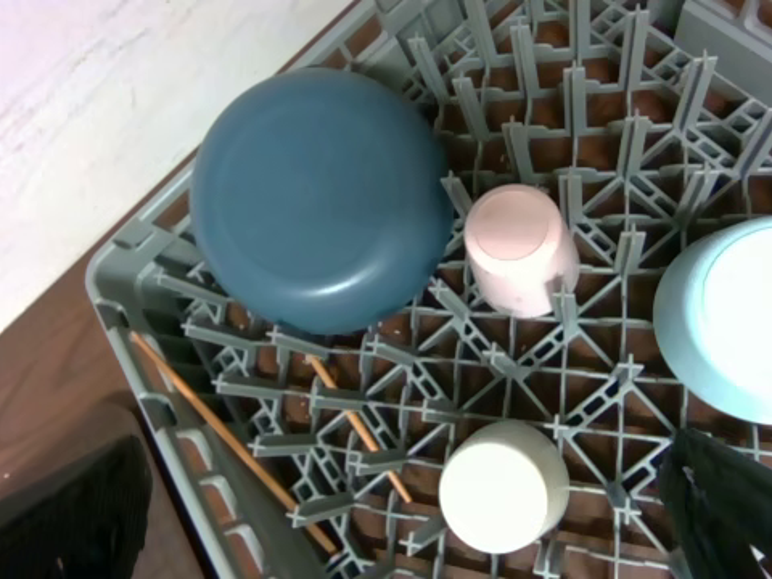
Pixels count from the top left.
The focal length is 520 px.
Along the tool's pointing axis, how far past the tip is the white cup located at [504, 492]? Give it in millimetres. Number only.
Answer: 132
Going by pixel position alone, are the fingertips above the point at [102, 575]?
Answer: yes
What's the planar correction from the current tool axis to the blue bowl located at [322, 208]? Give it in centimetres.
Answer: left 5, then down 3
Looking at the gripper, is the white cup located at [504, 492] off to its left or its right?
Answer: right
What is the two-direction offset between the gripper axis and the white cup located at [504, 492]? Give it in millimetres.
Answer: right 55, then down 140
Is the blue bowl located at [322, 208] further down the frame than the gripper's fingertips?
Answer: no
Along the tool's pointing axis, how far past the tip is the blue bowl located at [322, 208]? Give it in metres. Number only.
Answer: 0.27
